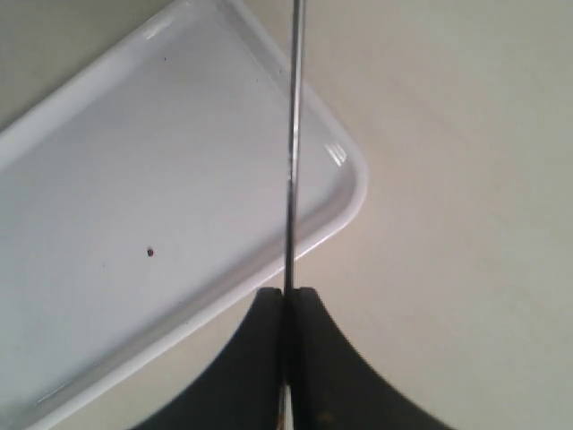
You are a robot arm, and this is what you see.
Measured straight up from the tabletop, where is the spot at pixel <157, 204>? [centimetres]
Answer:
Its height is 0.0 centimetres.
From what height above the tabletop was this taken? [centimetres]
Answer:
It's 22.0 centimetres up.
